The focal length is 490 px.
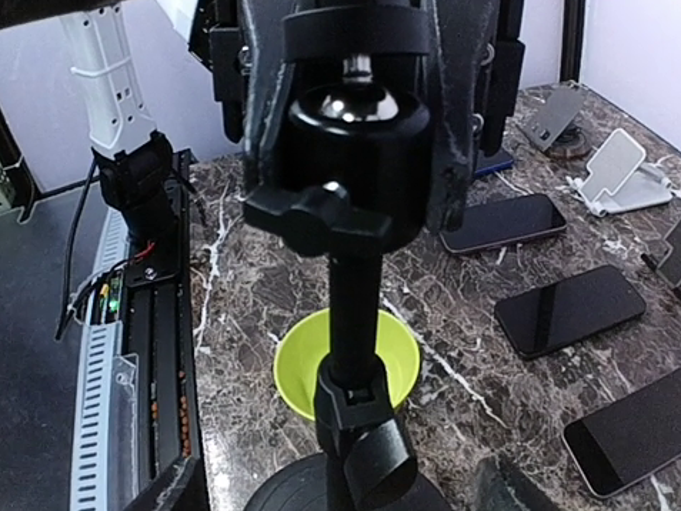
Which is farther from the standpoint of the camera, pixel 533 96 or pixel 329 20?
pixel 533 96

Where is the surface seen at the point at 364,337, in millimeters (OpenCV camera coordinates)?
(6, 20, 116)

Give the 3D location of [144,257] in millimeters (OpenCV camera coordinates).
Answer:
(-237, 4, 562)

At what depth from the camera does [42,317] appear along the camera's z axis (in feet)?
1.683

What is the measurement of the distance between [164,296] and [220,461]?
8.52 inches

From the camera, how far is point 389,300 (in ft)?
1.569

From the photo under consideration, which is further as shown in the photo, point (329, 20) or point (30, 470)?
point (30, 470)

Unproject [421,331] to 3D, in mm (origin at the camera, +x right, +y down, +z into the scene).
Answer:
(75, 71, 446)

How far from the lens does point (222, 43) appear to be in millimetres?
151

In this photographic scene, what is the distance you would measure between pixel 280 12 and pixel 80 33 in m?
0.388

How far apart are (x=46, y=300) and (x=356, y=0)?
60.0cm

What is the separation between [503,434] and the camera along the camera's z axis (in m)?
0.358

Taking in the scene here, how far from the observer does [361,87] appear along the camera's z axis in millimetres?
77

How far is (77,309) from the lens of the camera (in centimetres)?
51.6

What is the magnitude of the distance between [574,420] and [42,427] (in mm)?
486

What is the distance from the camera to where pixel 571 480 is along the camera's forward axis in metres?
0.318

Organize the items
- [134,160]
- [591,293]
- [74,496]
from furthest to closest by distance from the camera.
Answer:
[134,160], [591,293], [74,496]

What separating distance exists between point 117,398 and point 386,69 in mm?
436

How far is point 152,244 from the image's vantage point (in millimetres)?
574

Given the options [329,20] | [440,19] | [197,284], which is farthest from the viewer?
[197,284]

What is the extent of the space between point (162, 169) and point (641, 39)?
743 mm

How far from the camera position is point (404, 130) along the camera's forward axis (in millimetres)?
77

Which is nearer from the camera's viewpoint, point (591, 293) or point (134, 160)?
point (591, 293)
